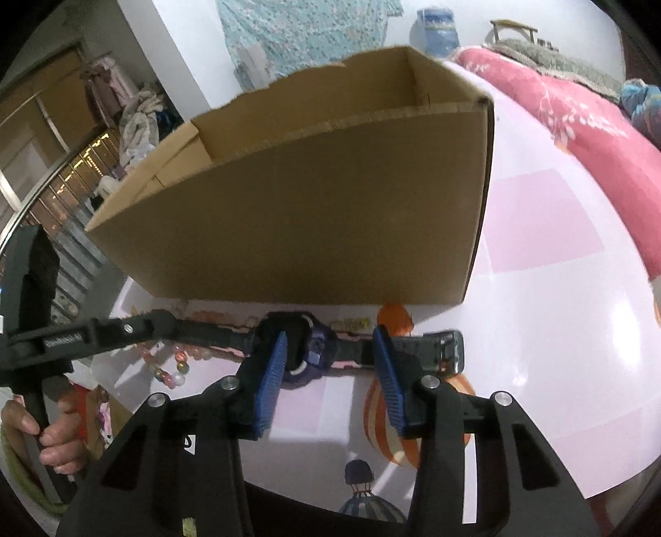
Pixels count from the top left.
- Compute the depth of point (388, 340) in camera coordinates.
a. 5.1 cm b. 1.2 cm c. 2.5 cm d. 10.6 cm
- d. 10.6 cm
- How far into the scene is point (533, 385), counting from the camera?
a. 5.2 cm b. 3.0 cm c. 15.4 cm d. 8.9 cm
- d. 8.9 cm
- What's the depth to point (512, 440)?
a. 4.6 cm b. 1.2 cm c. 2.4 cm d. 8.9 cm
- a. 4.6 cm
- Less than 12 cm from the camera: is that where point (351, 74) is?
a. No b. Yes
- a. No
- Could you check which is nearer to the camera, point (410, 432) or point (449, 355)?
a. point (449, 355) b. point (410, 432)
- b. point (410, 432)
